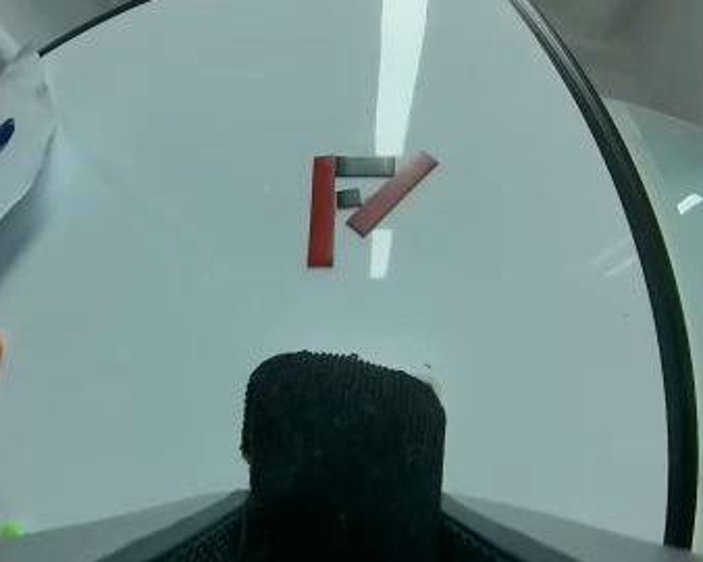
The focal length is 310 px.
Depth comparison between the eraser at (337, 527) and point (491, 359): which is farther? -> Point (491, 359)
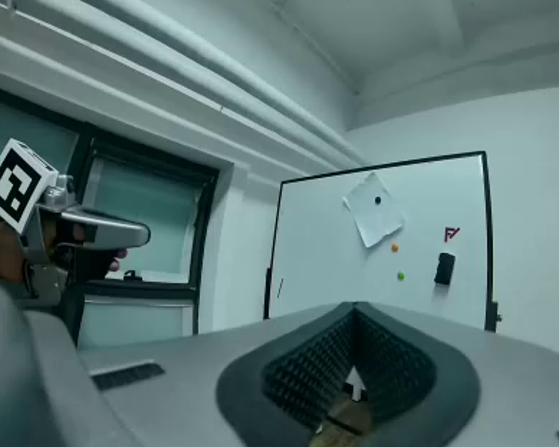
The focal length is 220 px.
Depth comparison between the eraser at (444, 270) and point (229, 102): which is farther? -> Point (229, 102)
